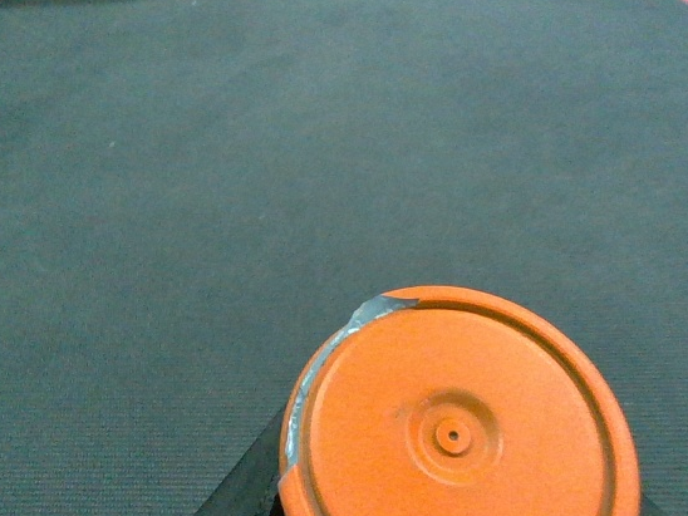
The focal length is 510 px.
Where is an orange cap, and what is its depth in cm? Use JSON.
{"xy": [457, 451], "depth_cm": 6.4}
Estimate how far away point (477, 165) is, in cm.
41.6
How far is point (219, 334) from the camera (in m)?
0.29
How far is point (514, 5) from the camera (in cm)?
73.2
